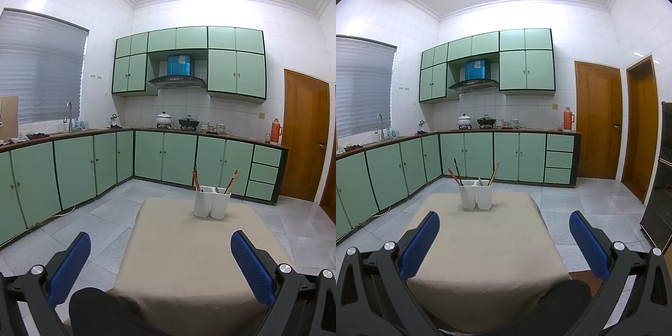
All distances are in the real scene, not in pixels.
Straight-line distance, the spot at pixel (154, 101) to the spot at pixel (31, 107): 1.98 meters.
The spot at pixel (291, 169) sits 2.28 meters from the camera.
Checking the spot at pixel (237, 96) against the spot at pixel (156, 102), the one with less depth is the spot at pixel (237, 96).
The camera's distance to the spot at pixel (154, 101) comes out to 2.88 meters.
The segment joining the spot at pixel (291, 169) and the spot at pixel (156, 102) has a length of 2.51 meters.
Comparing how far the spot at pixel (31, 107) and the spot at pixel (82, 63) are from the camera, the farther is the spot at pixel (82, 63).
In this image, the depth of the spot at pixel (169, 39) is roughly 2.08 meters.
The segment joining the spot at pixel (237, 96) and the spot at pixel (169, 39) has a length of 1.30 meters.
